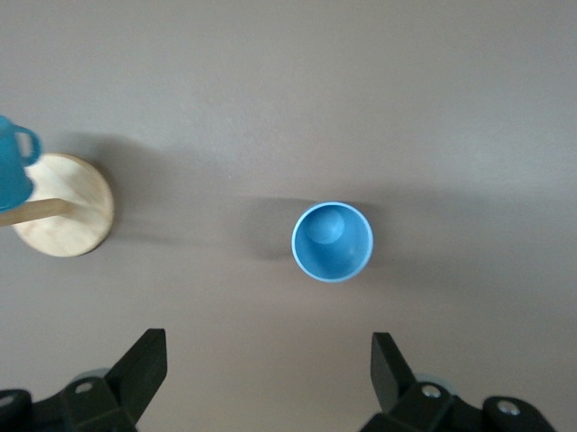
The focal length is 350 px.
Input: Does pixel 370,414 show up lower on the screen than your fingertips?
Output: yes
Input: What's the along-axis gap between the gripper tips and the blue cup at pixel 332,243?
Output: 27.9 cm
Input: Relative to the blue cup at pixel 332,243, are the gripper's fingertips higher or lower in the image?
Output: lower
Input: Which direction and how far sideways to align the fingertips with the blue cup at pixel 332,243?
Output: right: 6.1 cm
